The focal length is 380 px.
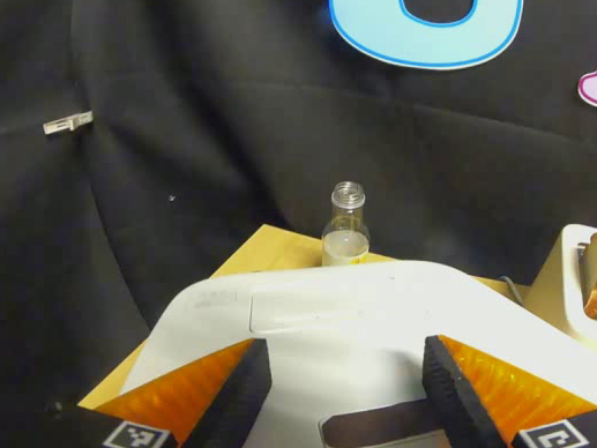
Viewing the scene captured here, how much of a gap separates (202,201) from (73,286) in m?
0.390

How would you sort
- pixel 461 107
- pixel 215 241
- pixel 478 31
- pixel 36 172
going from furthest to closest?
pixel 215 241 > pixel 36 172 > pixel 461 107 > pixel 478 31

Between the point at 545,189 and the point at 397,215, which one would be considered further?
the point at 397,215

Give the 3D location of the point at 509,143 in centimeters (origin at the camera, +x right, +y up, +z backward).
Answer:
(31.0, 13.0, -46.8)

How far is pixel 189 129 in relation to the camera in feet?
2.175

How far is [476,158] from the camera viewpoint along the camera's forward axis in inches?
19.78

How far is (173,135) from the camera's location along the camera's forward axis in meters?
0.679

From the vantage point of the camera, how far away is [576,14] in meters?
0.313

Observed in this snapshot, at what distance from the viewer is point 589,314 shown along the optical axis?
283 millimetres

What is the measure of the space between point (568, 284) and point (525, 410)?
12.46 inches

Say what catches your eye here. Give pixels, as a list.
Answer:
- glass bottle (348, 225)
- white rice cooker (340, 321)

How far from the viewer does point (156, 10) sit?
1.730 feet

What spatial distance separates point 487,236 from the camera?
571 millimetres

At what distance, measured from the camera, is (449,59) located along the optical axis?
16.92 inches

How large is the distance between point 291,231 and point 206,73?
14.51 inches

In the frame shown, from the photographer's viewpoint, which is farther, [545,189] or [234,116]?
[234,116]

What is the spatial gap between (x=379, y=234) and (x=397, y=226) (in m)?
0.040

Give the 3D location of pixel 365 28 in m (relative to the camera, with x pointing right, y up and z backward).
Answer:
(0.089, 0.313, -0.448)
